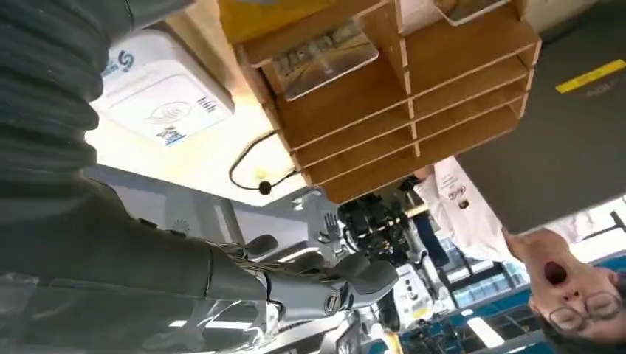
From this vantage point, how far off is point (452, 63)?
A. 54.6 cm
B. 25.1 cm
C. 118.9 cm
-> B
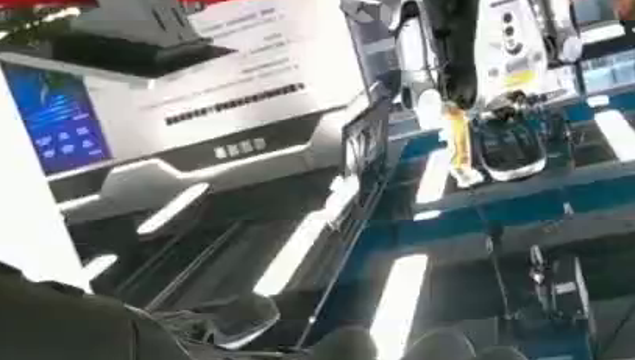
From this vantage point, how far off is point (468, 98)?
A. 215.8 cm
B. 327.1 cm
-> A
